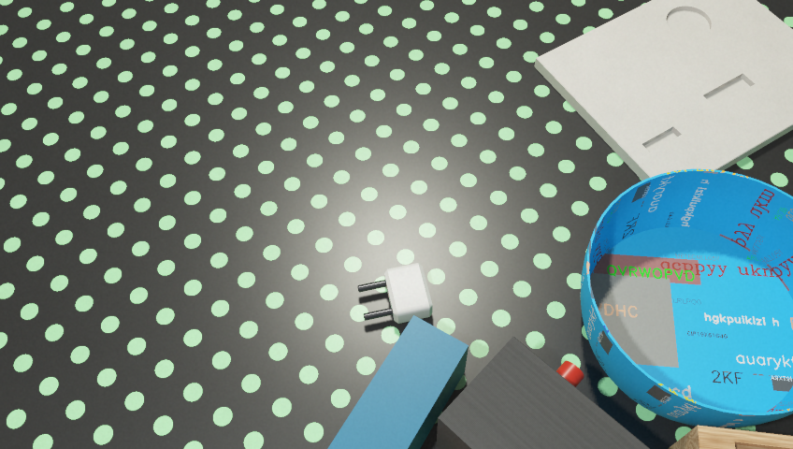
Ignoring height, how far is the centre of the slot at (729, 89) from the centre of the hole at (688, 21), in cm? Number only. 6.8
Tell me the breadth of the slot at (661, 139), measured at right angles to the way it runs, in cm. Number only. 0.8
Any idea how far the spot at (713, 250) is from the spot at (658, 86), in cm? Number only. 13.0
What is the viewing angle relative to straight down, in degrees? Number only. 30
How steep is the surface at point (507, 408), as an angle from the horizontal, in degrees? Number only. 0
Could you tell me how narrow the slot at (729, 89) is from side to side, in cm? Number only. 1.2
